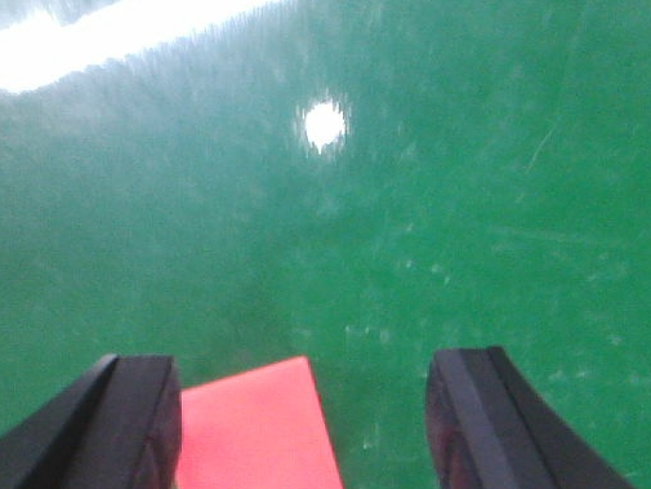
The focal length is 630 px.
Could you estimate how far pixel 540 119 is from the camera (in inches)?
8.27

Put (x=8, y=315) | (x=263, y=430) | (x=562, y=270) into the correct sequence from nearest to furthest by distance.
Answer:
(x=263, y=430) → (x=8, y=315) → (x=562, y=270)

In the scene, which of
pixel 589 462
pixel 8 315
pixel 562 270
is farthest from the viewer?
pixel 562 270

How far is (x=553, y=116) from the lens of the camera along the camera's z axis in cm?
21.1

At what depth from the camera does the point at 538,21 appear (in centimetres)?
21.7

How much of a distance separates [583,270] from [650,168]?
42mm

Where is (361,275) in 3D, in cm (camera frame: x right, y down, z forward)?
(1.1, 0.9, 19.5)

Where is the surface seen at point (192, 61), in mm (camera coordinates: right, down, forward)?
(-42, -59, 201)

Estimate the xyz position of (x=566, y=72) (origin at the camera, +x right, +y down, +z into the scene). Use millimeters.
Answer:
(80, -57, 214)

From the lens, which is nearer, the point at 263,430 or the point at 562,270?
the point at 263,430

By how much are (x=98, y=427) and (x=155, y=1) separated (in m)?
0.155

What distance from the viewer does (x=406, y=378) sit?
0.624 ft

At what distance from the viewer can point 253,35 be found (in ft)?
0.674

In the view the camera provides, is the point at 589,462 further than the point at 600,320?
No

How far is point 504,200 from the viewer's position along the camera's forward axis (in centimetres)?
20.4

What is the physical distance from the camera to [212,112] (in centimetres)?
19.9

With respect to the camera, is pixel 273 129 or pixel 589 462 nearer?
pixel 589 462

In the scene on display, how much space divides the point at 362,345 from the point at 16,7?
15.2 centimetres

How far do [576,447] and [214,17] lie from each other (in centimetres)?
16.9

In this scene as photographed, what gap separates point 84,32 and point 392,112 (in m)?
0.101

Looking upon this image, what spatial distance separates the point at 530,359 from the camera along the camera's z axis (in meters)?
0.195

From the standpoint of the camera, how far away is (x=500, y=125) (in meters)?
0.208

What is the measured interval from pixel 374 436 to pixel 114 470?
113 mm
